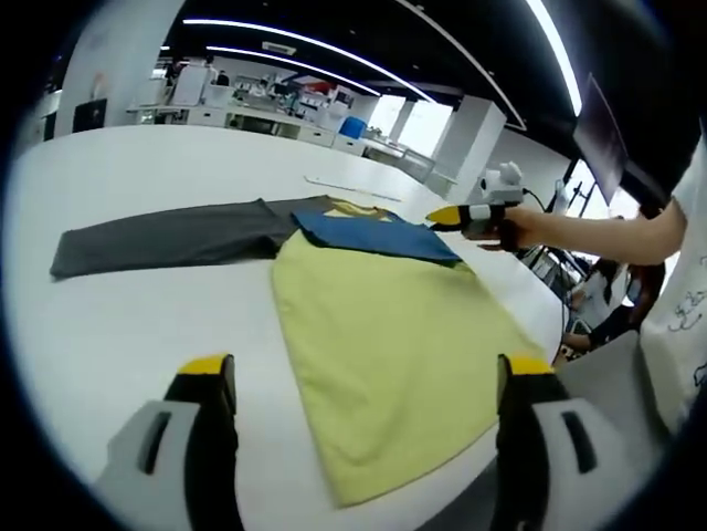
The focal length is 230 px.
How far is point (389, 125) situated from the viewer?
612.8 cm

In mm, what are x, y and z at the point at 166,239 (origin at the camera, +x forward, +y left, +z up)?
(189, 220, 22)

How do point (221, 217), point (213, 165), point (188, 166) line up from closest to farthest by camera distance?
point (221, 217) < point (188, 166) < point (213, 165)

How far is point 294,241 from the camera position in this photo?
11.01 inches

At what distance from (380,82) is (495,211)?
692.2 cm

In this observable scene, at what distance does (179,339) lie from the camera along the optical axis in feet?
0.412

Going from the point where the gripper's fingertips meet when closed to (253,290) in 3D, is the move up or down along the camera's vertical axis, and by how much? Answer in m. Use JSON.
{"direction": "up", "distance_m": 0.022}

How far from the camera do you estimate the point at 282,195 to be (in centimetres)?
39.4

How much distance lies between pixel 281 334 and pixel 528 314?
47.3 cm

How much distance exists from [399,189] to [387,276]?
0.574 meters

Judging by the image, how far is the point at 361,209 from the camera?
1.519 ft

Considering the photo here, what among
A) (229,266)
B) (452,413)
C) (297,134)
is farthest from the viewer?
(297,134)

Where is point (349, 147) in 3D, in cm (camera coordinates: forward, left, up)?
(245.5, 16.3, 127.9)

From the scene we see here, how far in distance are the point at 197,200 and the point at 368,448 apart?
0.366m

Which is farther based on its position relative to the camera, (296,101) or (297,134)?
(296,101)

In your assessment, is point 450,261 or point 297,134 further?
point 297,134

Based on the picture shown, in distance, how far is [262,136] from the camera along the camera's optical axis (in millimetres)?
809

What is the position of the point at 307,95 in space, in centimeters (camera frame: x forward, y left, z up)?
(490.5, 148.1, 430.7)

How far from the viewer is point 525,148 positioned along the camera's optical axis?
3915mm

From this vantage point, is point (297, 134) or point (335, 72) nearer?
point (297, 134)

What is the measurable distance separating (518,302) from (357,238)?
0.375m

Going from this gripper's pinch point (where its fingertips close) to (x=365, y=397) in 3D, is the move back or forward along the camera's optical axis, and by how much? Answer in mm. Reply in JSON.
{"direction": "forward", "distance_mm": 29}

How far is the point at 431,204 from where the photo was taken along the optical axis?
0.826 meters

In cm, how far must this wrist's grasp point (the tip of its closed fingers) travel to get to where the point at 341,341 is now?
7.1

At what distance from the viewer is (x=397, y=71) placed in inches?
163.85

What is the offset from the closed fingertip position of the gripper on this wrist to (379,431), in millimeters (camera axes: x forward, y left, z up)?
(8, -14, -72)

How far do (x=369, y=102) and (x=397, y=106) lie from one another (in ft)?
2.952
